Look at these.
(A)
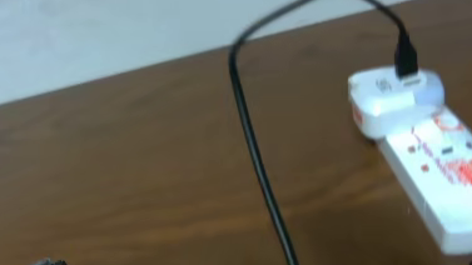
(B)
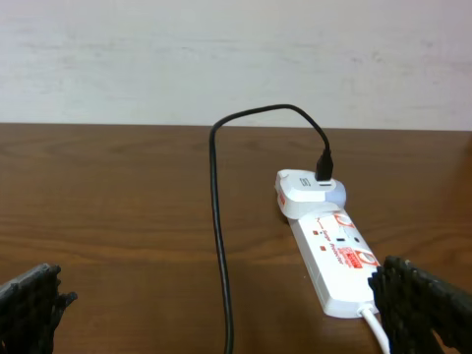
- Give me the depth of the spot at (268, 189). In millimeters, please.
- 437 millimetres
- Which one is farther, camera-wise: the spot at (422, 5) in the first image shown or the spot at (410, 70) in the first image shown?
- The spot at (422, 5) in the first image shown
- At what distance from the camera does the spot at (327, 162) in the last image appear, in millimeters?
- 352 millimetres
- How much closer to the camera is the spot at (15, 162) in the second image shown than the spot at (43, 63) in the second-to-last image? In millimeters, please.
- 136 millimetres
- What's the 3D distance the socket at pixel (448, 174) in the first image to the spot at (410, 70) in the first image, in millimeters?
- 90 millimetres
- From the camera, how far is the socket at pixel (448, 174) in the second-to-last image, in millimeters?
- 271 millimetres
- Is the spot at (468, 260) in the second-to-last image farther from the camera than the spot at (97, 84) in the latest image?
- No
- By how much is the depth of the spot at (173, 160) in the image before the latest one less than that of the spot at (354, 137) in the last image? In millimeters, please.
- 209 millimetres
